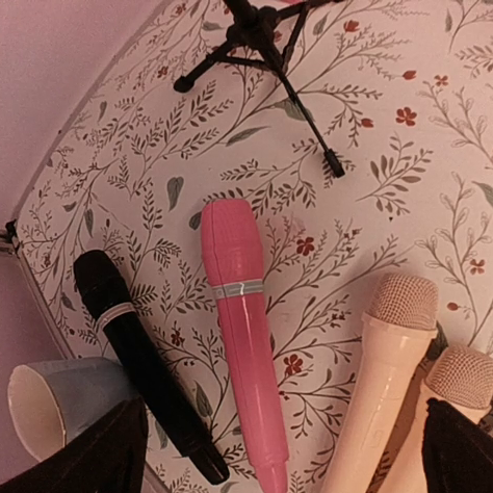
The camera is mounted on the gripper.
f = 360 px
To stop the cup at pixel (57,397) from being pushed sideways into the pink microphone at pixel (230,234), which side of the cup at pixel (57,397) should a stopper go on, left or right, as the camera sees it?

right

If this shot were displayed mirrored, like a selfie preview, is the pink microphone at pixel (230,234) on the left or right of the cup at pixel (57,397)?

left

